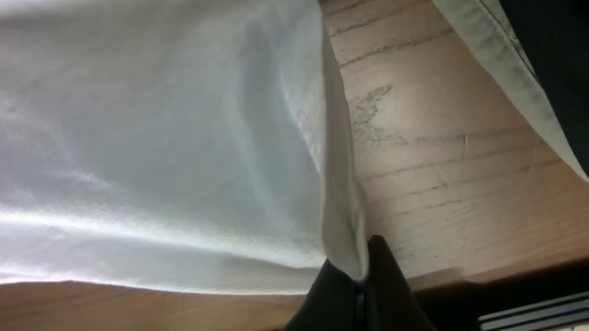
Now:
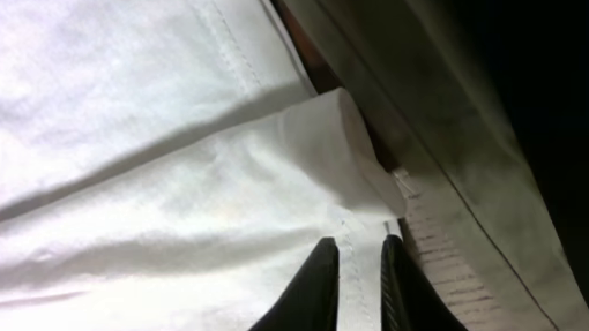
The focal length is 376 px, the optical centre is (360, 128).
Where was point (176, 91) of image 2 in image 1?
out of view
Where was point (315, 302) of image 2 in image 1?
on the gripper
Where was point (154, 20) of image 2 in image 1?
out of view
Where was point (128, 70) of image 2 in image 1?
out of view
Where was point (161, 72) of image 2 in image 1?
out of view
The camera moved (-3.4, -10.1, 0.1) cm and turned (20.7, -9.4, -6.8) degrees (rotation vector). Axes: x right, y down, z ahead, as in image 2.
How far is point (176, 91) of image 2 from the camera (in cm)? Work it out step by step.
In image 1: out of view, so can't triangulate
Depth by eye ≈ 12.4 cm
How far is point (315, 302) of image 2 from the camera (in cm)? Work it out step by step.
In image 1: it moves with the camera, so can't triangulate
Depth by eye ≈ 6.2 cm
